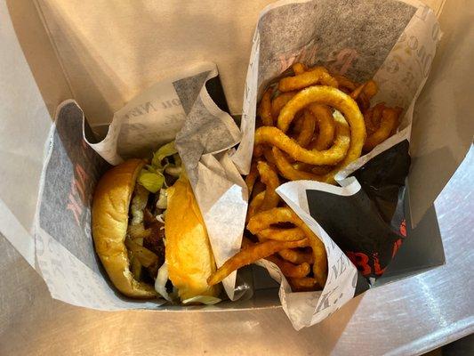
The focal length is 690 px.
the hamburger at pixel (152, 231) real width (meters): 0.115
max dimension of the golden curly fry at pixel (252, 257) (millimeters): 72
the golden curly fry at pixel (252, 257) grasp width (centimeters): 1.1
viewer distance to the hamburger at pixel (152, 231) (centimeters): 54.0
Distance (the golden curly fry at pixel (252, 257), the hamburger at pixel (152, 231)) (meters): 0.103
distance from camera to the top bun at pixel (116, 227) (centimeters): 51.4
